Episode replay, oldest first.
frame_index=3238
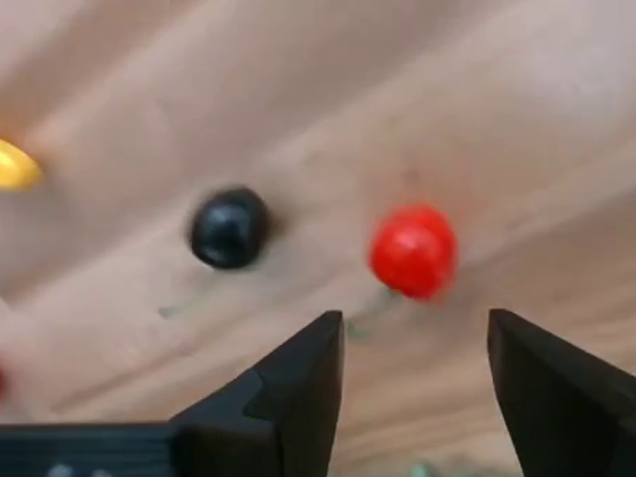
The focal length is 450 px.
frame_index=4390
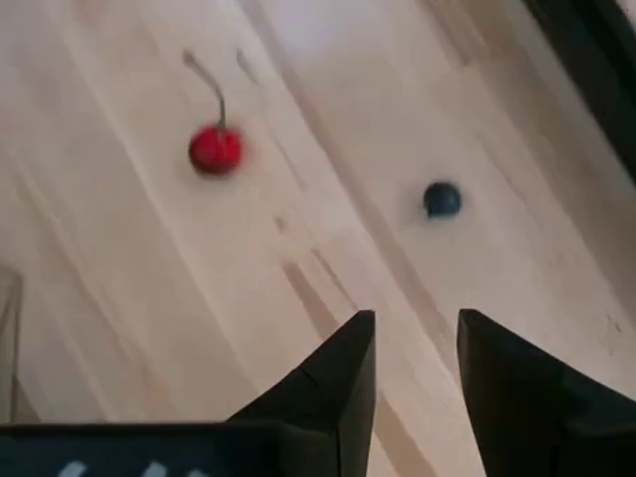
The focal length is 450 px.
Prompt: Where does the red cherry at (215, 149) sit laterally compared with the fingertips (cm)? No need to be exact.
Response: Left by 8 centimetres.

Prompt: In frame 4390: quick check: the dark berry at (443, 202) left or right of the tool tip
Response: Right.

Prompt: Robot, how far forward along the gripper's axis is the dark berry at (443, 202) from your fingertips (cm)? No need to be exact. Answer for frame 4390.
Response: 7 centimetres.

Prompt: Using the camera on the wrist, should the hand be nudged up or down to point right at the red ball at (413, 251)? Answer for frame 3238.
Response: Up.

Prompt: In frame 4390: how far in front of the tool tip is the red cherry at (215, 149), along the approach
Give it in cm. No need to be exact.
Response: 10 centimetres.

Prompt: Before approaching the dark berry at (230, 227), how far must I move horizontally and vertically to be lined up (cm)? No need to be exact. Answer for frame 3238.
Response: Left by 5 centimetres, up by 2 centimetres.

